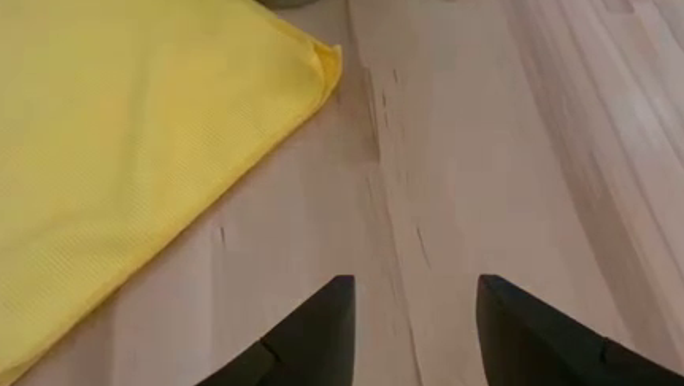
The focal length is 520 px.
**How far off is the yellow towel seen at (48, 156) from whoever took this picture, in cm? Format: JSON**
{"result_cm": 27.2}

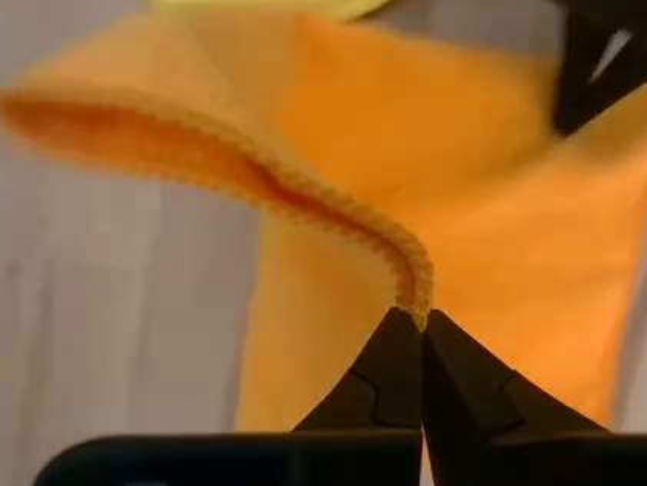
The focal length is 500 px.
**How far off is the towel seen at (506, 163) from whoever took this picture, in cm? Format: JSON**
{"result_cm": 21.8}

